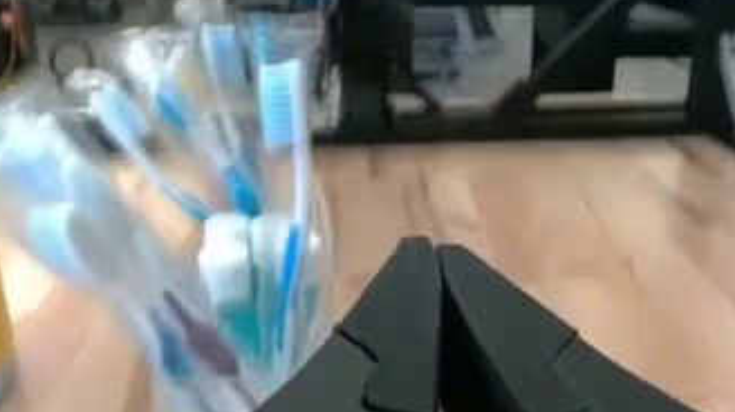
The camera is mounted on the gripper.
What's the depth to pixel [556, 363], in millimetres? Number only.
70
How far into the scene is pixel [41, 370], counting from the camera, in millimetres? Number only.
415
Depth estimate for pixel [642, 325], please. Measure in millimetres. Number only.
439
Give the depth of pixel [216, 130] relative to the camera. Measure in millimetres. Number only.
332
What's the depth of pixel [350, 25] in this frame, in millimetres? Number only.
720
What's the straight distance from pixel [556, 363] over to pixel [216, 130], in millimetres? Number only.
281
